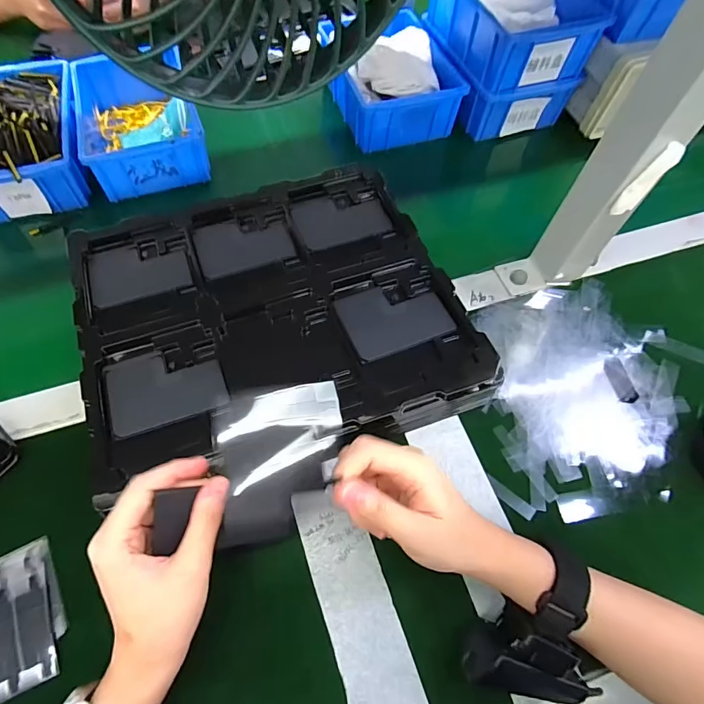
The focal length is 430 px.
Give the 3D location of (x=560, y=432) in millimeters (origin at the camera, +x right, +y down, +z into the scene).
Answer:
(180, 71, 384)

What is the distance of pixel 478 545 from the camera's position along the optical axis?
0.259m

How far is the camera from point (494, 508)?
35.0 cm

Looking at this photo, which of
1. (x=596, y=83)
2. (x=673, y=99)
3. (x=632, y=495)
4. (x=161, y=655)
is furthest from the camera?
(x=596, y=83)

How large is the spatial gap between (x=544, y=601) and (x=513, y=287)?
0.988 feet

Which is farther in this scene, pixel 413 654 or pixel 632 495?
pixel 632 495

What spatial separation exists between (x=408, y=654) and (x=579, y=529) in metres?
0.166

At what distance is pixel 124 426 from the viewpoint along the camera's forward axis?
31.2 centimetres

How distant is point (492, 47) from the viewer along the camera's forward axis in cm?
51.5

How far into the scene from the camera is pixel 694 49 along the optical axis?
0.295 meters

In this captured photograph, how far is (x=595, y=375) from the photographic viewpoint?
41.9cm

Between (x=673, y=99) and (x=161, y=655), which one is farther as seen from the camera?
(x=673, y=99)

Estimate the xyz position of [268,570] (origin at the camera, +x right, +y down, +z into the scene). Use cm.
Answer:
(-6.3, 16.5, 31.0)

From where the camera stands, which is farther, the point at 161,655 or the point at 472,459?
the point at 472,459

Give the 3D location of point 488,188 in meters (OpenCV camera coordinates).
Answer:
(0.201, -0.241, 0.674)

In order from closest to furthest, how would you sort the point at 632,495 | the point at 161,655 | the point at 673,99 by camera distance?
the point at 161,655, the point at 673,99, the point at 632,495

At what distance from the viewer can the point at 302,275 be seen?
0.398 meters

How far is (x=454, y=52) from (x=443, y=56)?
0.047 feet

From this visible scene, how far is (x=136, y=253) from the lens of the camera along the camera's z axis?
40.7 centimetres

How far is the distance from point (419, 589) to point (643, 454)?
0.222 metres

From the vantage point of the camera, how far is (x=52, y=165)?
1.471 ft

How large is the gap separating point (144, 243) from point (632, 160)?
0.419 meters

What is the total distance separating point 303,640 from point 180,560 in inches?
4.70
